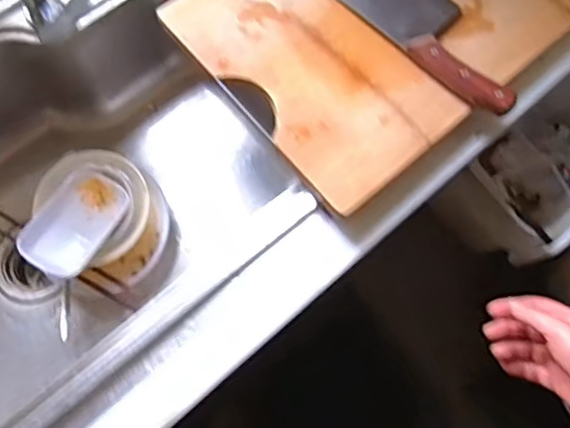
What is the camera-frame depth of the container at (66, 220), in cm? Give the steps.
Opposite edges: (110, 176), (37, 270)
True size parallel to the image plane ≈ 15.0 cm
Size in the image = √((110 - 37)² + (270 - 176)²) = 119 px
Focal length ≈ 600 px
Depth = focal length · true size / size in the image = 600 · 15.0 / 119 = 75.6 cm
